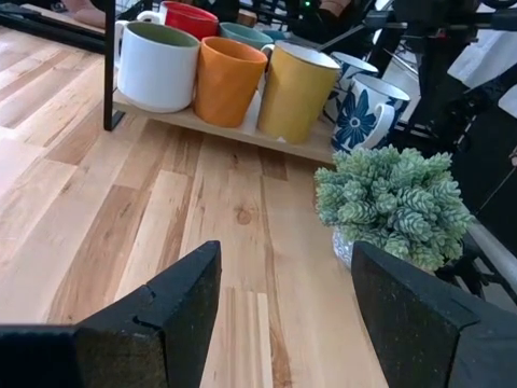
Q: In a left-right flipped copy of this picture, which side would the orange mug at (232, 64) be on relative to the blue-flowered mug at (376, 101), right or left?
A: Right.
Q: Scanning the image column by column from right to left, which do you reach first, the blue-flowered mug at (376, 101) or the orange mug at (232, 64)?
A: The blue-flowered mug.
